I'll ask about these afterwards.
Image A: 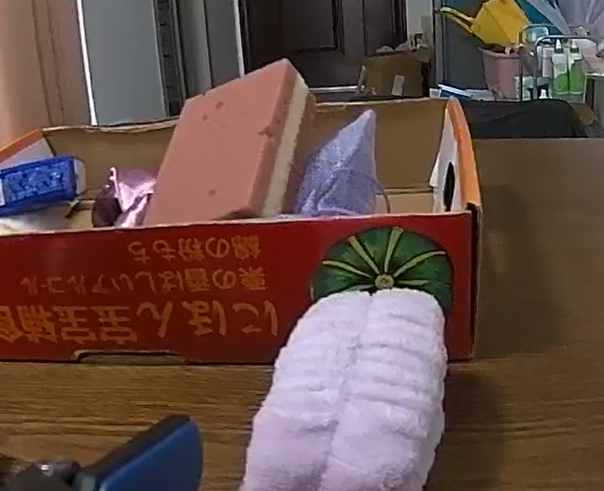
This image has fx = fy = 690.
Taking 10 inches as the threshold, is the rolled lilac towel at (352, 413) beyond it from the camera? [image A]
No
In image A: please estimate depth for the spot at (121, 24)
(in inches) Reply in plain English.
118.8 inches or so.
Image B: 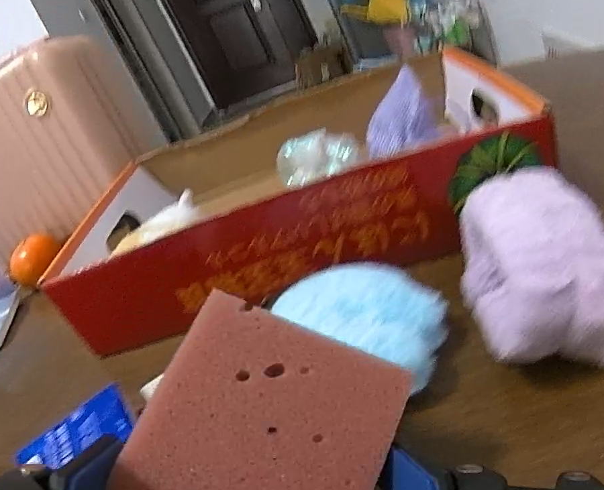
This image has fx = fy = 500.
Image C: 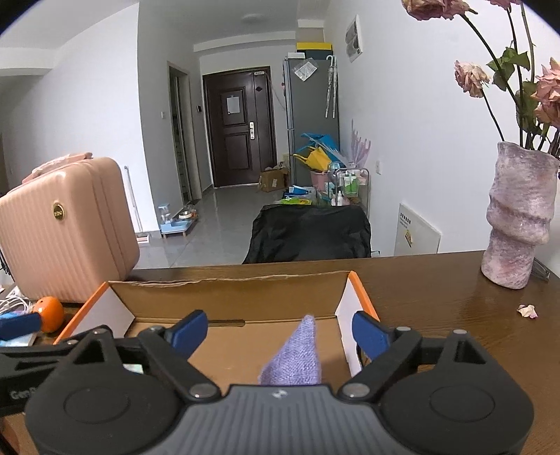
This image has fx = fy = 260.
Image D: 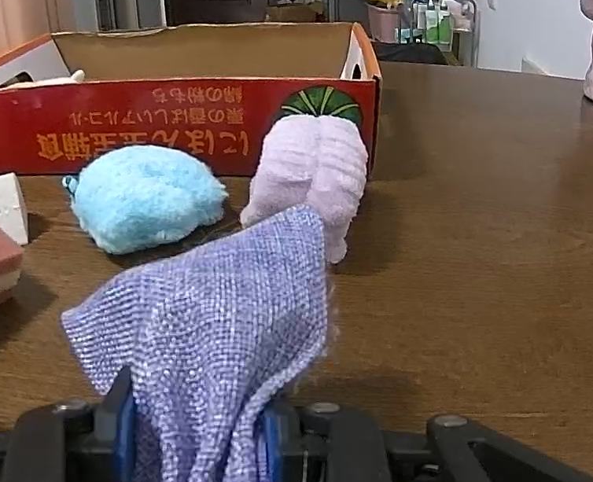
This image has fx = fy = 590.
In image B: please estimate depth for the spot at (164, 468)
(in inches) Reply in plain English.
4.3 inches, roughly.
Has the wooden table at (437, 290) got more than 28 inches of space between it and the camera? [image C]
No
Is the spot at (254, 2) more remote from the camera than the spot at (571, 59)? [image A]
Yes
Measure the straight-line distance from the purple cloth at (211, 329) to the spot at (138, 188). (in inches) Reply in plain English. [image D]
Roughly 7.8 inches.
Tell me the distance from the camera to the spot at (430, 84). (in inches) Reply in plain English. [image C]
The camera is 29.9 inches from the spot at (430, 84).
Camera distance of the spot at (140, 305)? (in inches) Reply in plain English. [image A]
Close to 11.7 inches.
